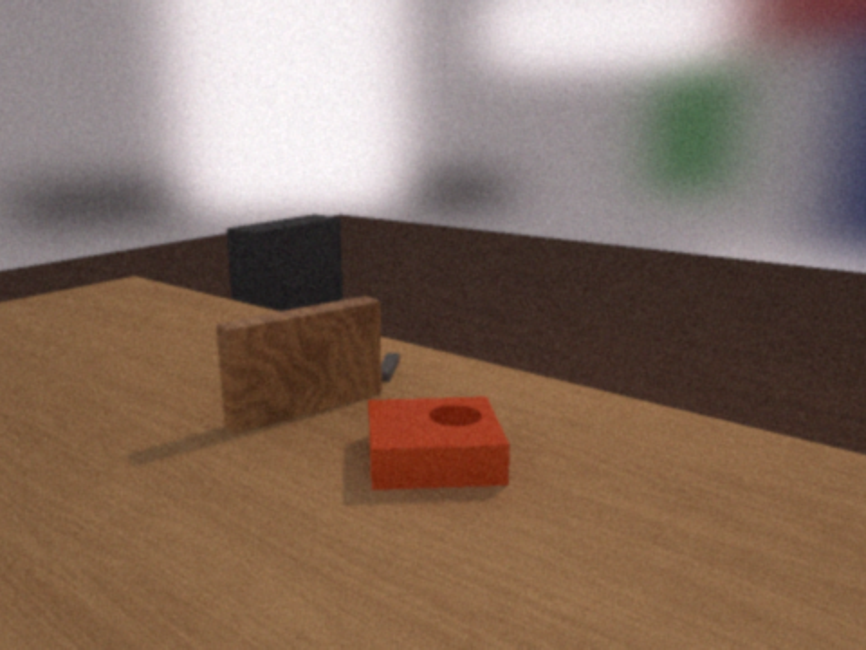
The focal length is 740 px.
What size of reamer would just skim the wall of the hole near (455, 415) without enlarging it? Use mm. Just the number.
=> 46
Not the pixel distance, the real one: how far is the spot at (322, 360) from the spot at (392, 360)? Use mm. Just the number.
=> 145
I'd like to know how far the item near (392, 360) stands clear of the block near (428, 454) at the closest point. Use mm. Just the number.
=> 137
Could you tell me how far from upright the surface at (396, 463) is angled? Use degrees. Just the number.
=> 0
